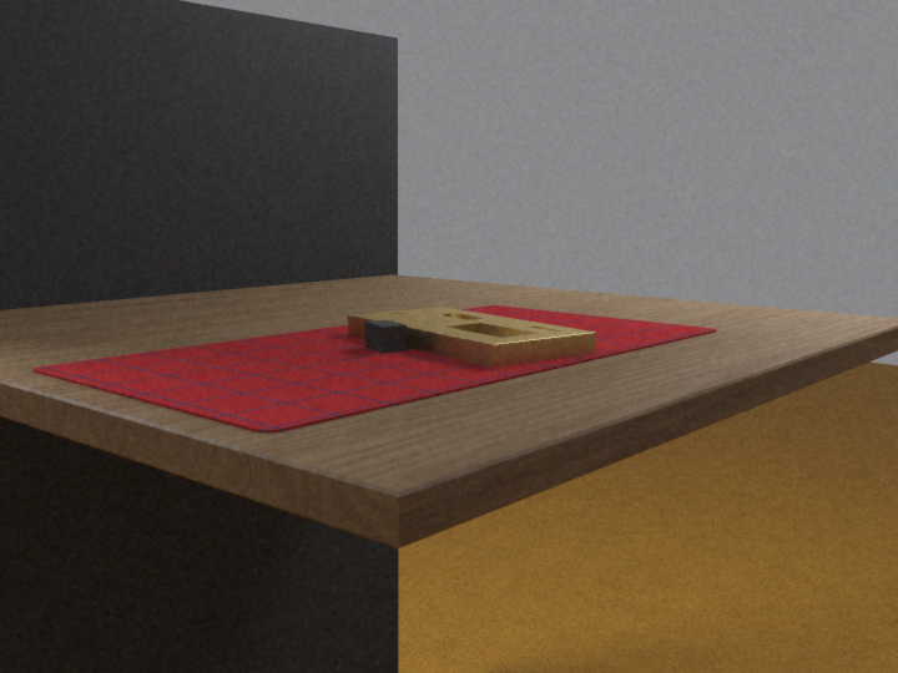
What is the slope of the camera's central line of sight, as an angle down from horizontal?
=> 9 deg
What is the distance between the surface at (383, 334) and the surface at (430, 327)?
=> 4.8 cm
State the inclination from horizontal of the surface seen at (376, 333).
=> 89 deg
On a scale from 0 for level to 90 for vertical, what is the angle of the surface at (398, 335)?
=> 90 deg
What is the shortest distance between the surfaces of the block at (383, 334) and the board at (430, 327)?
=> 0.4 cm
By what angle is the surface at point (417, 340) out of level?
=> 90 deg
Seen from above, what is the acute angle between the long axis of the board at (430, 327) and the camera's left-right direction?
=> 53 deg
